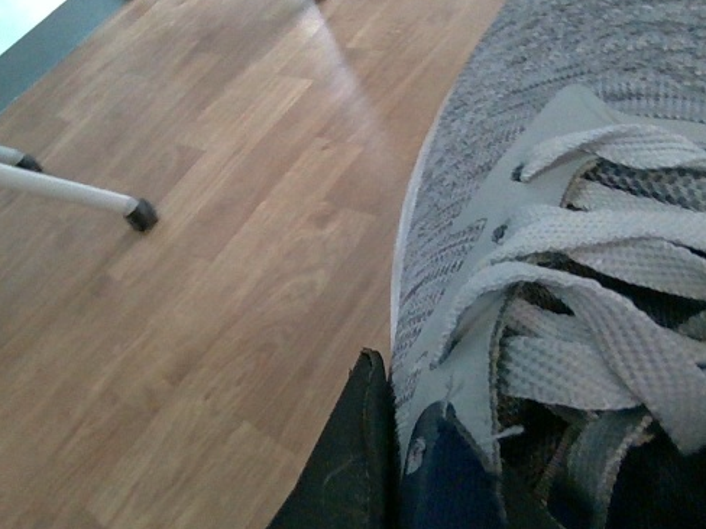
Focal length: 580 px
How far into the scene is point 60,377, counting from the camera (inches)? 34.5
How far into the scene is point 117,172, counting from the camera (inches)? 47.9
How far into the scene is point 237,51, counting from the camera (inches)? 54.8
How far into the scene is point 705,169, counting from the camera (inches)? 3.3
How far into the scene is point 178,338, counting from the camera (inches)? 32.6
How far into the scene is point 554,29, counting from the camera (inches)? 4.8
